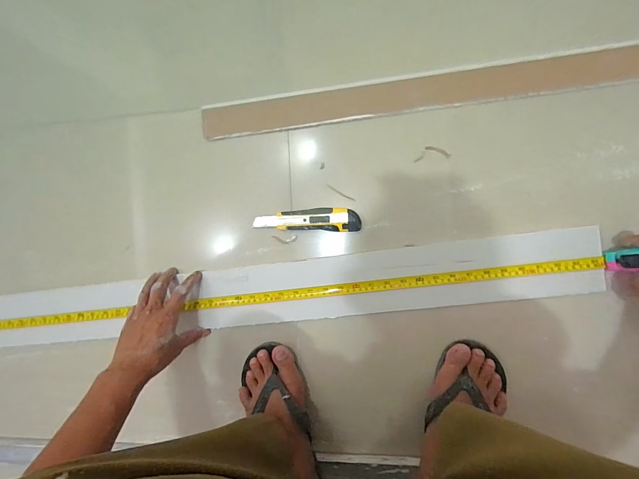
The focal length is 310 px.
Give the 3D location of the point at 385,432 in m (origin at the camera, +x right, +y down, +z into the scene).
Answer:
(0.109, 0.319, 0.509)

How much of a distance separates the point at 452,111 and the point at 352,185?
0.186 metres

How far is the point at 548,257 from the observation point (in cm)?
46.7

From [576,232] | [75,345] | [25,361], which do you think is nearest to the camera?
[576,232]

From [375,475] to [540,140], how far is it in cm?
58.6

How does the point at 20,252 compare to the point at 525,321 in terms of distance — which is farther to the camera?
the point at 20,252

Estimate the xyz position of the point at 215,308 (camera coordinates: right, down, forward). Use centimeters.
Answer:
(-18.1, 11.9, 53.4)

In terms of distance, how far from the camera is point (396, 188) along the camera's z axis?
0.499 metres

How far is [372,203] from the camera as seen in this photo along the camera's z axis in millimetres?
504

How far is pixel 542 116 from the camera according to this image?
45.9cm

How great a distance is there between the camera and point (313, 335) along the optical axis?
52.0 cm

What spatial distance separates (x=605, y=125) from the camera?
452 mm

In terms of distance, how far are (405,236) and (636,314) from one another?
358 millimetres

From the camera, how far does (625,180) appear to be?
0.461m

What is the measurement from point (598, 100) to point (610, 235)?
20.0 centimetres

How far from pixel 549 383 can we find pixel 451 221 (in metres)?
0.291

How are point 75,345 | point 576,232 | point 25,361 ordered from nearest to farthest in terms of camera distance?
point 576,232
point 25,361
point 75,345

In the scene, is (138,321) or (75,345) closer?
(138,321)

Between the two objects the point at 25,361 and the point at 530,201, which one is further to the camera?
the point at 25,361

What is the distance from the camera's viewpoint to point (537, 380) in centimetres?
47.7

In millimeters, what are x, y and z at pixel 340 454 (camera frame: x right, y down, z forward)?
(35, 359, 514)

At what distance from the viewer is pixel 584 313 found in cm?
47.2

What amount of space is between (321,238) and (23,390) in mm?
941
